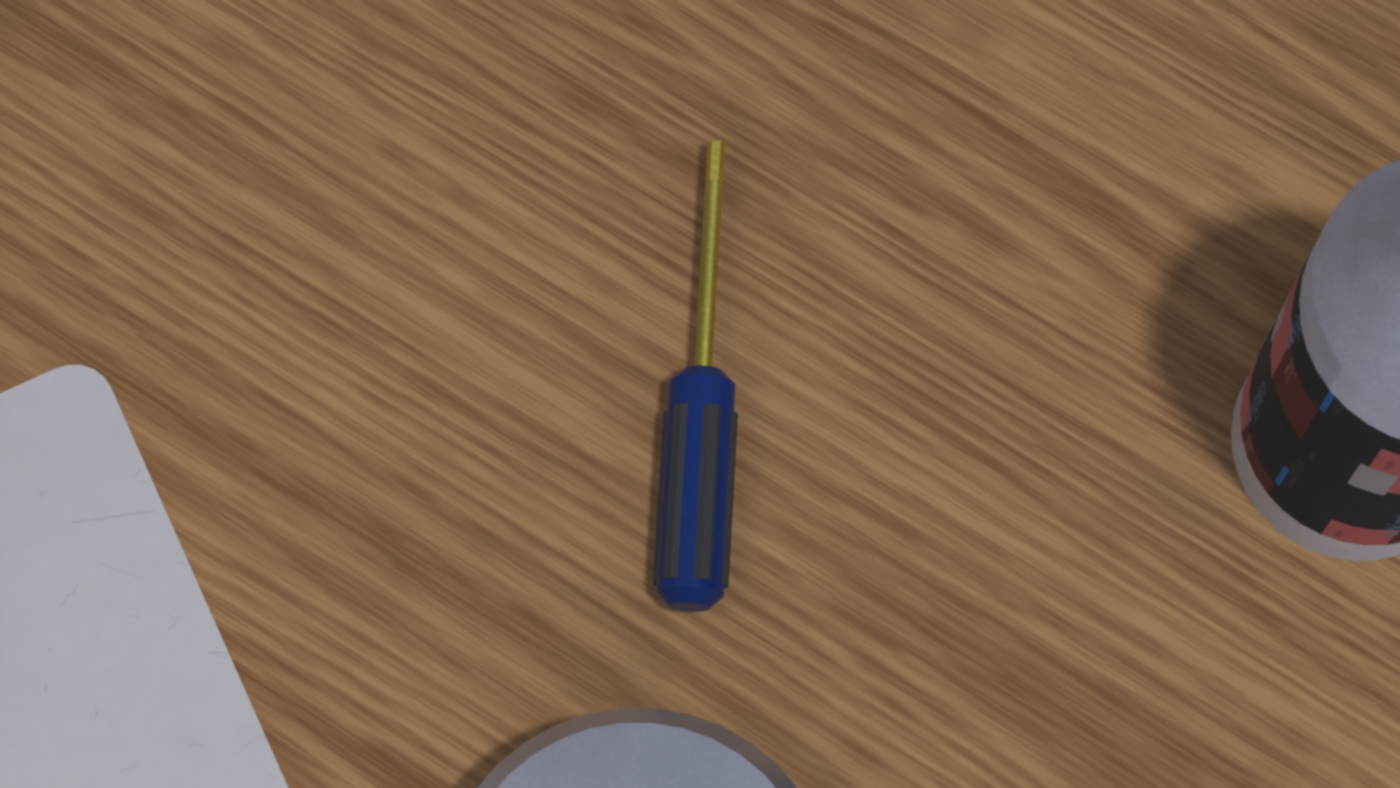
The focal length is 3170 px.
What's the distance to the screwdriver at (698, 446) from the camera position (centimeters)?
The camera sees the screwdriver at (698, 446) at a depth of 71.4 centimetres.

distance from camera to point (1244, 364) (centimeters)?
The range from the camera to point (1244, 364) is 73.4 centimetres.

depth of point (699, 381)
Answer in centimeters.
Seen from the camera, point (699, 381) lies at a depth of 71.8 centimetres.

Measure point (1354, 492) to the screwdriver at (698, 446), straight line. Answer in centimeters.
Point (1354, 492) and the screwdriver at (698, 446) are 14.6 centimetres apart.

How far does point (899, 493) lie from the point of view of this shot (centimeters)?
The estimated depth of point (899, 493) from the camera is 72.6 centimetres.

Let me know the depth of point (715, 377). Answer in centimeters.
Looking through the camera, point (715, 377) is about 71.9 centimetres away.

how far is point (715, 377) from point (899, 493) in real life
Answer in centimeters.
The real-world distance between point (899, 493) and point (715, 377) is approximately 5.0 centimetres.

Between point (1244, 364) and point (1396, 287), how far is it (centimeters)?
The straight-line distance between point (1396, 287) and point (1244, 364) is 13.6 centimetres.

